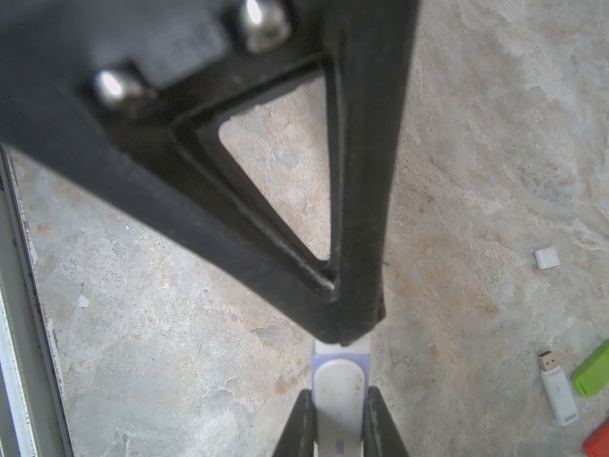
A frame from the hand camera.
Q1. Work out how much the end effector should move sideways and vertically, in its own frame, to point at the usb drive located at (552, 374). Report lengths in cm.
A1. 18.1 centimetres to the right and 10.3 centimetres down

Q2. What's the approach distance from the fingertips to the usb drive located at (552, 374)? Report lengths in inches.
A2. 3.8 inches

